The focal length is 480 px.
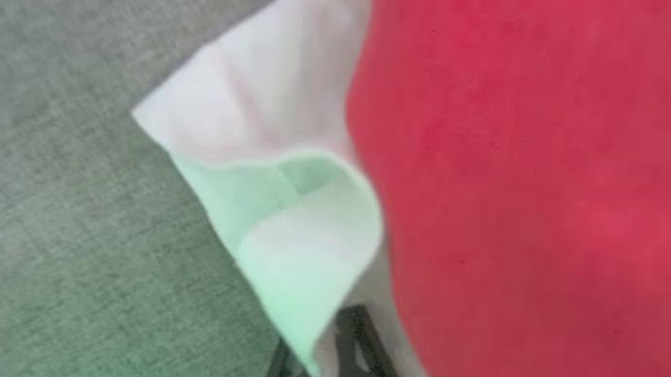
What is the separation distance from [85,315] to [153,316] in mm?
13

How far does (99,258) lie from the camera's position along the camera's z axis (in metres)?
0.09

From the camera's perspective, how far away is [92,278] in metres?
0.09

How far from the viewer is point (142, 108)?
89mm

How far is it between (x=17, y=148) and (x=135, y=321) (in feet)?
0.13

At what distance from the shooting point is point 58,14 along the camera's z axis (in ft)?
0.29

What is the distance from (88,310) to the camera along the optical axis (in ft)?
0.29

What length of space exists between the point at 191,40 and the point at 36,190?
1.58 inches

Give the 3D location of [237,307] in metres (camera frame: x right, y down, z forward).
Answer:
(-0.019, 0.023, 0.090)

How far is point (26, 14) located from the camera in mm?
89

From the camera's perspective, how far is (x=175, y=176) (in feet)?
0.29

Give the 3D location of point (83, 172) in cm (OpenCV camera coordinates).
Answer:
(-4.7, -0.3, 8.9)

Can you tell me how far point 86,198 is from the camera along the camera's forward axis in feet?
0.29

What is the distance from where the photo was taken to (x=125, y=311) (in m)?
0.09

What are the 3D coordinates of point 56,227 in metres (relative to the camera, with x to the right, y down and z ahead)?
(-0.052, 0.007, 0.088)

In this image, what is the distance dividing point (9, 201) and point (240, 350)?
0.05 meters

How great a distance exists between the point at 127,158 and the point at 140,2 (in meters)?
0.03

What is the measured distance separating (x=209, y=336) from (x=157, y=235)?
2.2 centimetres
